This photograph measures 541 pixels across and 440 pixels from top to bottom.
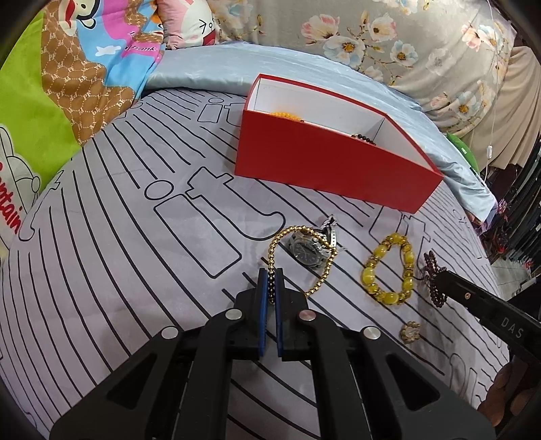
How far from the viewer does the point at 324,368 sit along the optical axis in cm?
4.9

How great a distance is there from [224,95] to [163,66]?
0.648ft

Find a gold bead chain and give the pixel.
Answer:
(306,261)

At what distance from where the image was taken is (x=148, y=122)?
0.23m

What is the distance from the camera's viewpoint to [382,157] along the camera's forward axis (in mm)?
163

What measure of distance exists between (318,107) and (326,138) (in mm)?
185

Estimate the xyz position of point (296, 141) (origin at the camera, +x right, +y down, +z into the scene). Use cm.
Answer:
(2.0, -6.3, 16.0)

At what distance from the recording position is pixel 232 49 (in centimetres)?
61.3

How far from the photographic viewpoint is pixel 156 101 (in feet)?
0.90

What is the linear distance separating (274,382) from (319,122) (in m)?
0.35

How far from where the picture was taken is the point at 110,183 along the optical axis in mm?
149

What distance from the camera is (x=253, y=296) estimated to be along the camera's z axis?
0.09 metres

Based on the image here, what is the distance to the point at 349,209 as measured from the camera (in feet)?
0.64

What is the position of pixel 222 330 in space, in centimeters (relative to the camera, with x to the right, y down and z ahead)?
(-1.7, 4.0, 6.6)

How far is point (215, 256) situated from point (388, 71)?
129.5 centimetres

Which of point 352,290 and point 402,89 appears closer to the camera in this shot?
point 352,290

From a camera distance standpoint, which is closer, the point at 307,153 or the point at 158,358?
the point at 158,358

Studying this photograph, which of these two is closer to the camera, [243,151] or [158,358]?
[158,358]
